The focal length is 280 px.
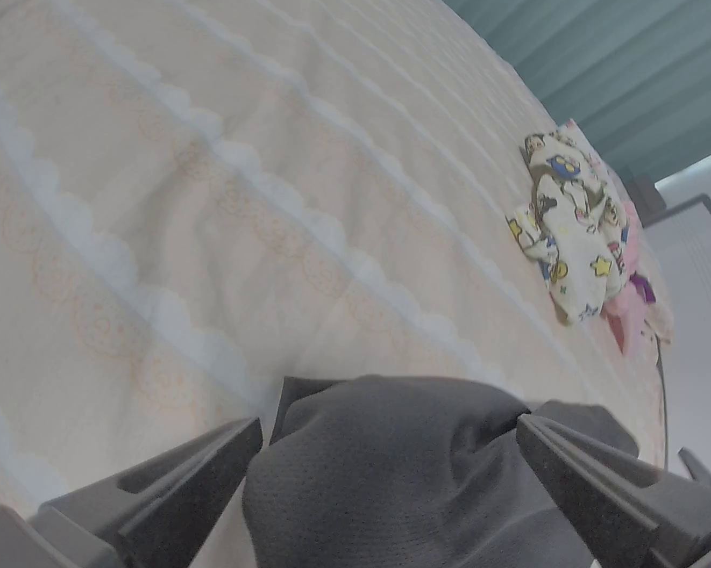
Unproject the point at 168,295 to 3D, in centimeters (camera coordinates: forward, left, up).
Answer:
(9.5, 7.0, -0.4)

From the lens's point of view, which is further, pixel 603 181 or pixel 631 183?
pixel 631 183

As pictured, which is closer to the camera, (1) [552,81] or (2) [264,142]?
(2) [264,142]

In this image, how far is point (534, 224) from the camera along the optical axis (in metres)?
0.250

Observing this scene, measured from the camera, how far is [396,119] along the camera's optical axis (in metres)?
0.207

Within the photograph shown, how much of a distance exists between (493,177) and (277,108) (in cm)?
22.4

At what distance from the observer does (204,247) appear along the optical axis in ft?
0.355

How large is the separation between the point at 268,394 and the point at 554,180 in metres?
0.411

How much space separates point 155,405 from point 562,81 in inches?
65.57

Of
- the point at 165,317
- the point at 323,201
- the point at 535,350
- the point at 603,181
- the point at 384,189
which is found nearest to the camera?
the point at 165,317

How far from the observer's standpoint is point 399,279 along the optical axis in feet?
0.502

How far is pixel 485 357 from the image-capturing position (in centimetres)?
16.8

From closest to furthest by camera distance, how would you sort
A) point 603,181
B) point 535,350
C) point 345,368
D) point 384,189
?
point 345,368
point 384,189
point 535,350
point 603,181

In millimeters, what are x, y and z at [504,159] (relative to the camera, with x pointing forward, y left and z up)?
(306, -186, 160)

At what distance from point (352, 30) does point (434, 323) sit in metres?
0.310

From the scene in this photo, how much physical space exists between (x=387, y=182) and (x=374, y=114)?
68 mm

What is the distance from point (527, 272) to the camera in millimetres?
233

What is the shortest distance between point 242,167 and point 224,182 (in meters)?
0.013

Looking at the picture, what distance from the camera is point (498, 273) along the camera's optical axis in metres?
0.205

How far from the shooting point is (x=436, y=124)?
24.1cm

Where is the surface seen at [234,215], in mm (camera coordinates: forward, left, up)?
(119, 54, 30)

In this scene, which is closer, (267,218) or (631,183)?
(267,218)

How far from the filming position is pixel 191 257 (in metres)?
0.104
